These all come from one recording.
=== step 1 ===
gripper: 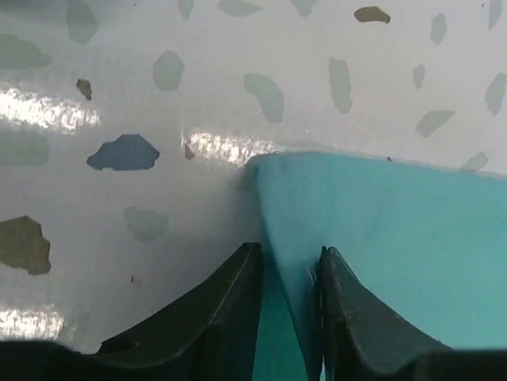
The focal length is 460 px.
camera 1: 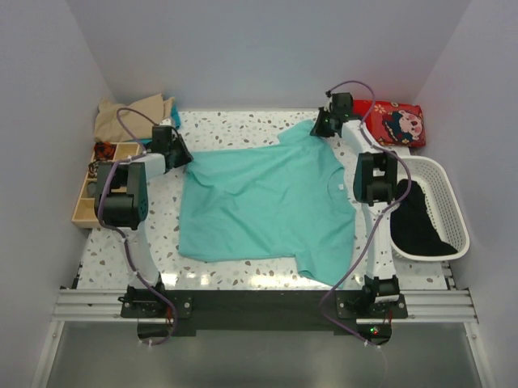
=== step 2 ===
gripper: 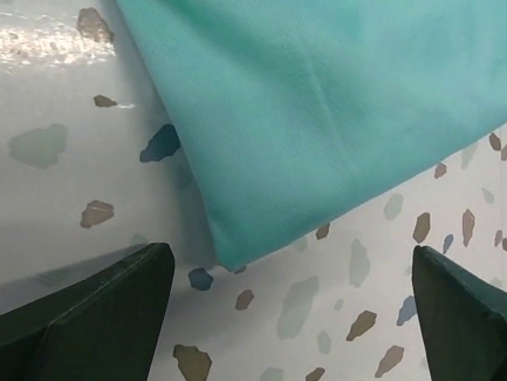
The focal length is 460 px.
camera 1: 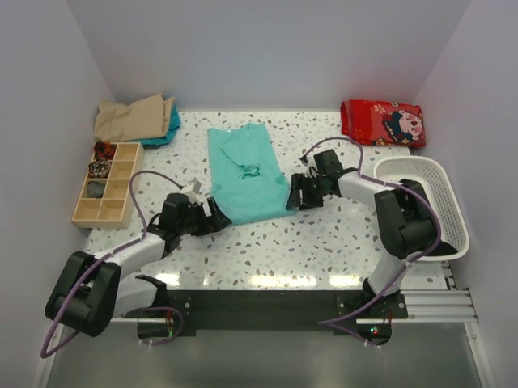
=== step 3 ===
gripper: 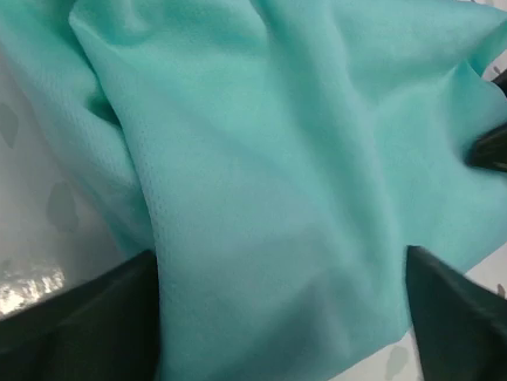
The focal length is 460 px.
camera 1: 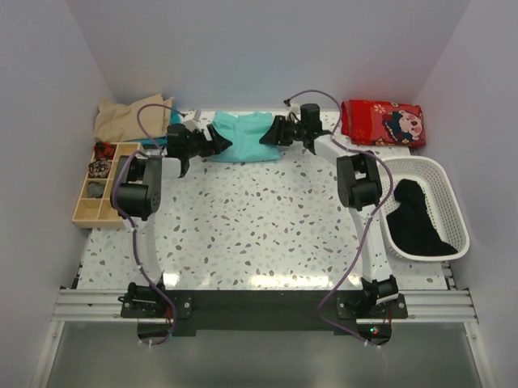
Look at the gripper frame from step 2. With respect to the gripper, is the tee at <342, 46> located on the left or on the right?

Right.

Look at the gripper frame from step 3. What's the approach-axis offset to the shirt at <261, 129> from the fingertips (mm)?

49 millimetres.

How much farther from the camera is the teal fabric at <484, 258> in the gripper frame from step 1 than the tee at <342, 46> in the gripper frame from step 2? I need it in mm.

33 millimetres.

